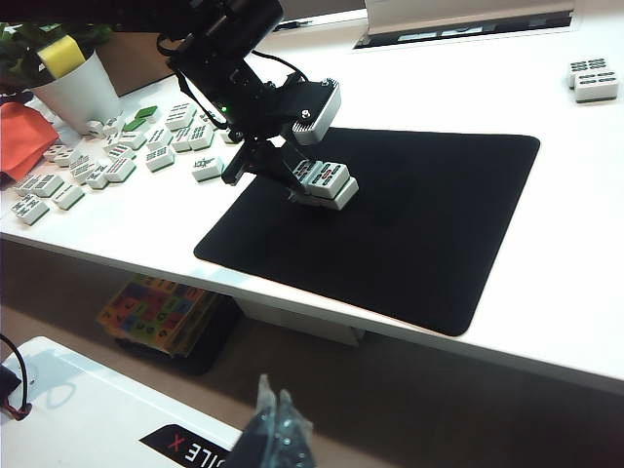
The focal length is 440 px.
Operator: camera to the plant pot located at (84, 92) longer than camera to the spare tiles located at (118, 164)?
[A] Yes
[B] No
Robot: A
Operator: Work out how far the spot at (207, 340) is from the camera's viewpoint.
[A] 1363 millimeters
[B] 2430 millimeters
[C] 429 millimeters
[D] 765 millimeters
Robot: A
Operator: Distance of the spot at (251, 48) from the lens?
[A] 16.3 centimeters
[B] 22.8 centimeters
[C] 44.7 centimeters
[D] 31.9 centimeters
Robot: C
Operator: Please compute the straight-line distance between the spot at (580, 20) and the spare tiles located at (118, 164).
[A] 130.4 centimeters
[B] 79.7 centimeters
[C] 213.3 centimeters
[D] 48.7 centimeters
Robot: B
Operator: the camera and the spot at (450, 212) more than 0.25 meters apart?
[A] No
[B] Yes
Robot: B
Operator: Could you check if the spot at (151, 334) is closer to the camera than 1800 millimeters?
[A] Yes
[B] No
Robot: A
